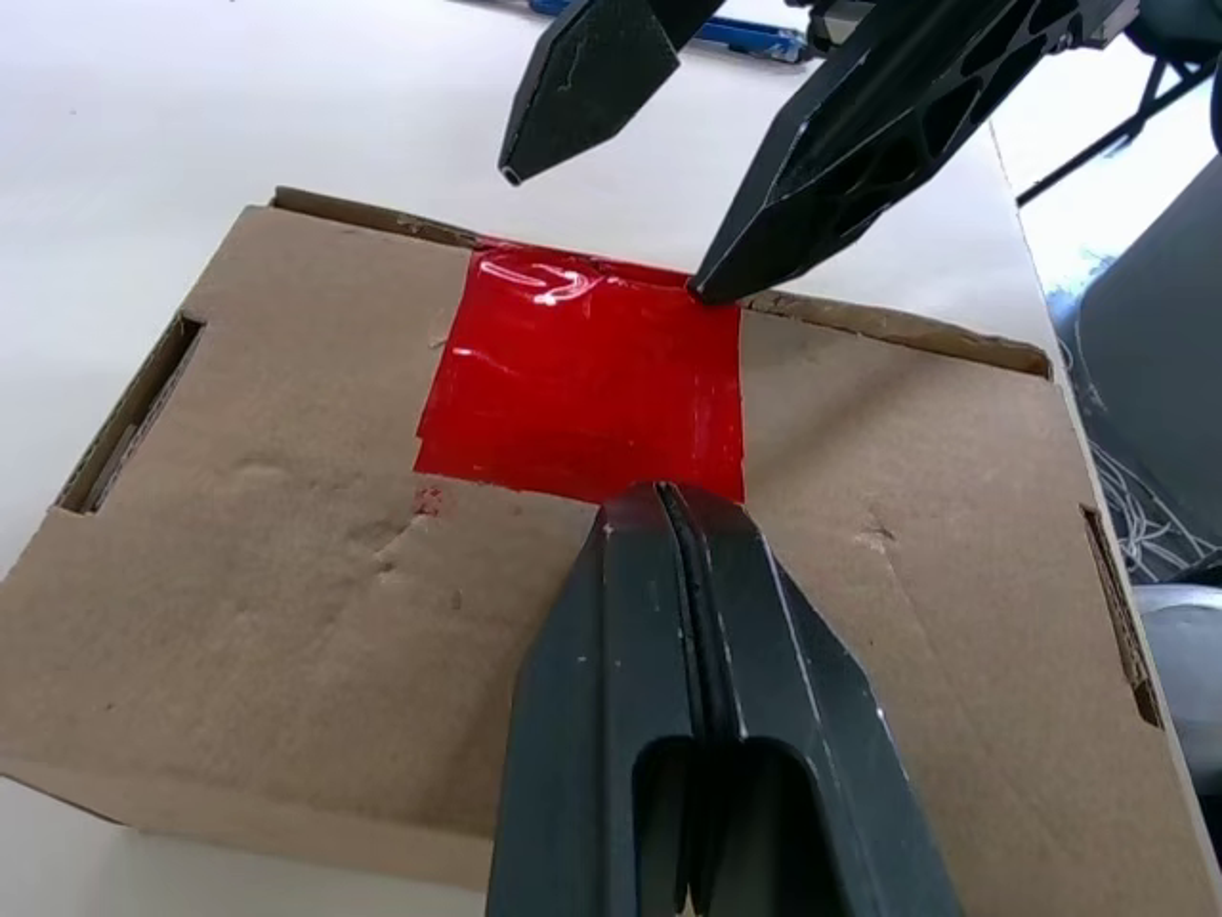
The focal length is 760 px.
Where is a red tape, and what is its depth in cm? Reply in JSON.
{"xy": [587, 381], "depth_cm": 11.5}
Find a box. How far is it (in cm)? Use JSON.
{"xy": [270, 621], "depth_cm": 8.7}
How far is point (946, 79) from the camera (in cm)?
10.6
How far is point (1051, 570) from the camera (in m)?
0.107
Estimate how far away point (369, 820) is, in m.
0.078
